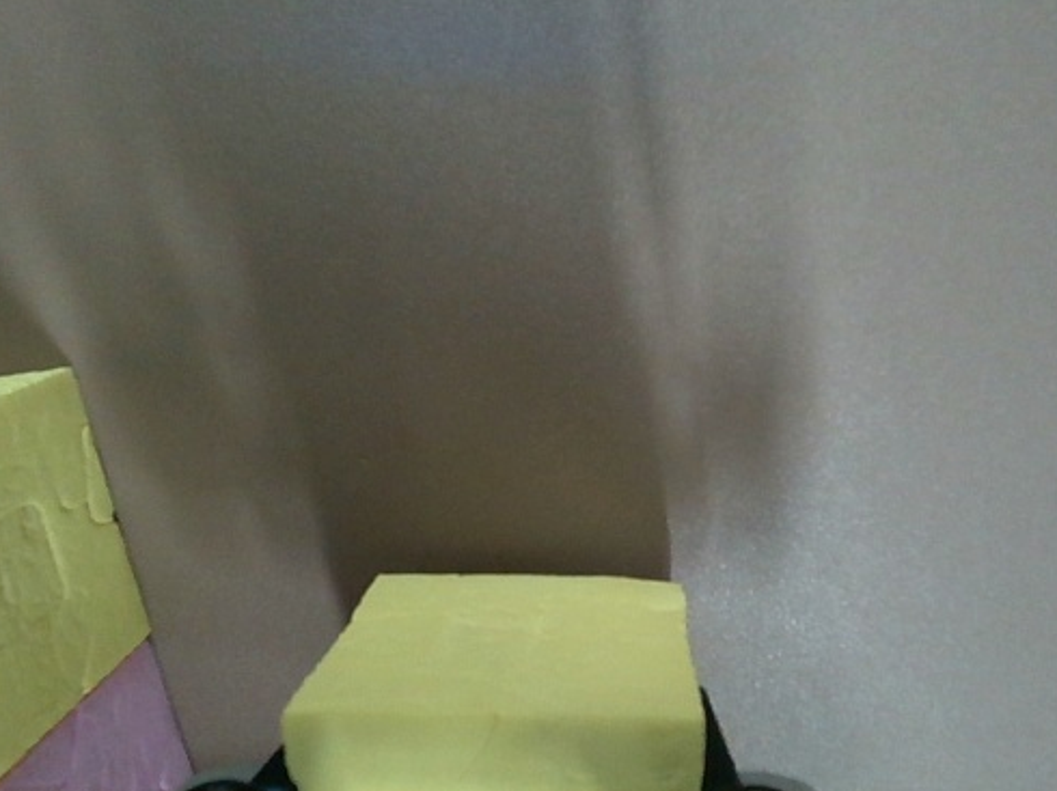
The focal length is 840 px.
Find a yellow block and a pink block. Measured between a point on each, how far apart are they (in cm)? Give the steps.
Yellow block: pixel (492, 738), depth ≈ 11.8 cm
Pink block: pixel (115, 755), depth ≈ 17.7 cm
Difference across the image ≈ 9.0 cm
Depth difference = 17.7 - 11.8 = 5.9 cm
Straight-line distance = √(difference across the image² + depth difference²) = √(9.0² + 5.9²) = 10.8 cm
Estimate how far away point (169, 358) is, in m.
0.170
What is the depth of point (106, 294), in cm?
16.7
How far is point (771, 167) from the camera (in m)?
0.151
